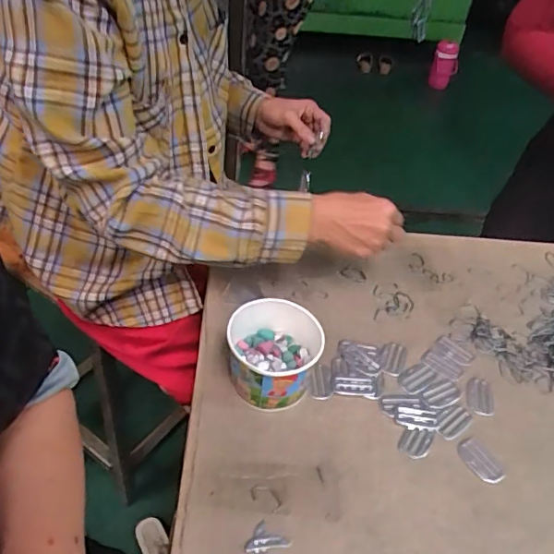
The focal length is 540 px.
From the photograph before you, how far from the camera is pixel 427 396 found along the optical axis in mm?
567

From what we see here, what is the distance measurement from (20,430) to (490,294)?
0.572 metres

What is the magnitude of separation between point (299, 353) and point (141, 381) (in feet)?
2.977

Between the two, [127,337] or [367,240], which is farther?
[127,337]

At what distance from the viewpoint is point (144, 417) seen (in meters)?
1.385

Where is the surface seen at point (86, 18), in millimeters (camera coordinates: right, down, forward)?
(-176, -239, 497)

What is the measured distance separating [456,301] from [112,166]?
0.446 metres

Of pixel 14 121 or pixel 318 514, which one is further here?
pixel 14 121

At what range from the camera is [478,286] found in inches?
28.15

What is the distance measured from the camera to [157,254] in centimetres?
58.8

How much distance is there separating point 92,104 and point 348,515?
1.477ft

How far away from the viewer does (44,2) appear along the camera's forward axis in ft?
1.556

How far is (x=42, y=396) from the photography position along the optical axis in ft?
1.233

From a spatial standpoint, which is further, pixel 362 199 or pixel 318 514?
pixel 362 199

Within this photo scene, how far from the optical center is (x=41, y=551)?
308 millimetres

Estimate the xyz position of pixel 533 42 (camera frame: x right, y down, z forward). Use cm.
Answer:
(42.1, -38.6, 88.2)

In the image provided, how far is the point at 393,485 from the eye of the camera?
492 millimetres

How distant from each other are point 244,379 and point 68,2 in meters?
0.382

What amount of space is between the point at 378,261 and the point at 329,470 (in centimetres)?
31.3

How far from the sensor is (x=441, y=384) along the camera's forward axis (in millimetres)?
580

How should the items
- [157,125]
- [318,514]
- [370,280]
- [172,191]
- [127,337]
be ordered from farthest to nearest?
1. [127,337]
2. [370,280]
3. [157,125]
4. [172,191]
5. [318,514]

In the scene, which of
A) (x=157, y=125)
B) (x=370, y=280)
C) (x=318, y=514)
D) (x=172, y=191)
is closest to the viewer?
(x=318, y=514)

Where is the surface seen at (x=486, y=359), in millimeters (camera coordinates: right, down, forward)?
(239, 95, 615)
